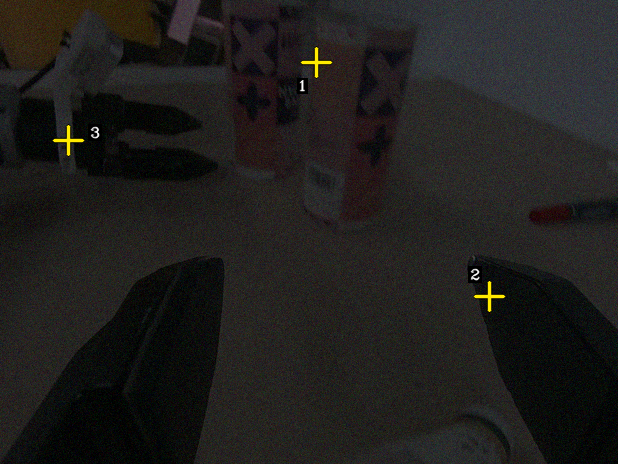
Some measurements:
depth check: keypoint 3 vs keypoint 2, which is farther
Keypoint 3.

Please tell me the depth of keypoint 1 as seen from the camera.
~0.247 m.

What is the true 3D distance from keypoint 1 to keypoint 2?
~0.203 m.

